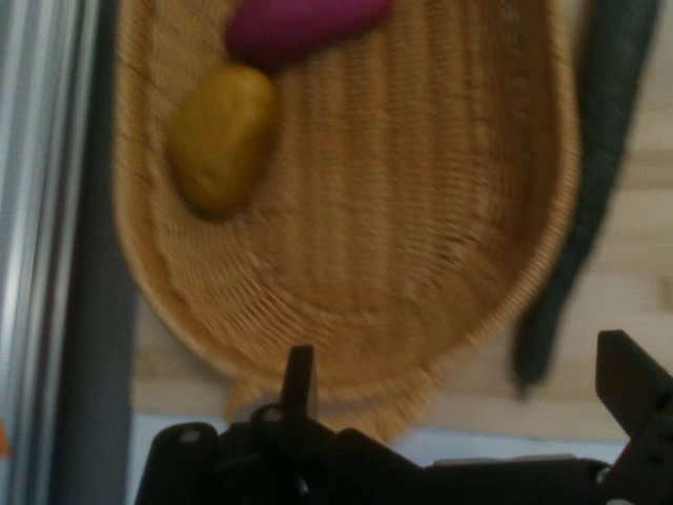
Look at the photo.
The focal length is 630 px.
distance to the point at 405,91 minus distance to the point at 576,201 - 6.2 centimetres
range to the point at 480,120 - 39.7 centimetres
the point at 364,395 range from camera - 36.0 centimetres
